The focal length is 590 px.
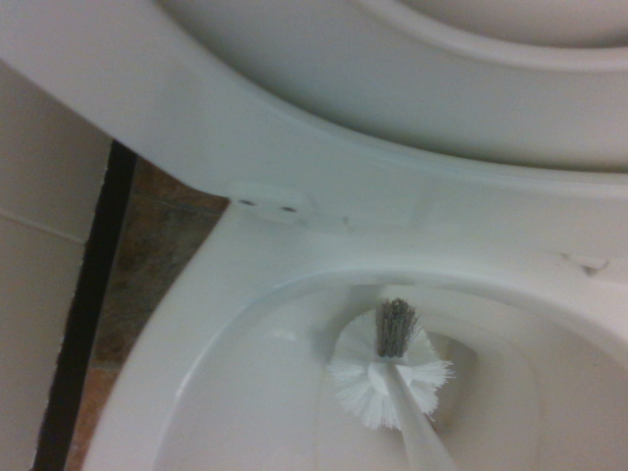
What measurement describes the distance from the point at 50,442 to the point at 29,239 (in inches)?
9.17

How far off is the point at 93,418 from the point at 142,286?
0.511 ft

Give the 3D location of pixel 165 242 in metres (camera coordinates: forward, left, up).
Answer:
(0.696, 0.174, -0.016)

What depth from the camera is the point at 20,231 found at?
0.564 meters

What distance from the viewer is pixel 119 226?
696mm

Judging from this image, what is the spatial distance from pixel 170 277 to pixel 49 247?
0.448 feet

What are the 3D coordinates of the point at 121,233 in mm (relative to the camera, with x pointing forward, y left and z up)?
(699, 226, -4)

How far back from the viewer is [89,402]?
0.678 m

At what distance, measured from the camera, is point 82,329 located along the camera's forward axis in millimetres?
671

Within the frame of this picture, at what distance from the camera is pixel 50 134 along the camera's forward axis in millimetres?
589

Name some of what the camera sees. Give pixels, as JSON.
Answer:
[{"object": "toilet", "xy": [293, 245]}]

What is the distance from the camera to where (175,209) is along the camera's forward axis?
69.9 cm

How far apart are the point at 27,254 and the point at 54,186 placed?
7.3cm

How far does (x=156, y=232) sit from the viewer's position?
2.287 feet

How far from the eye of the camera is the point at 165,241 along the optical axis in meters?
0.696
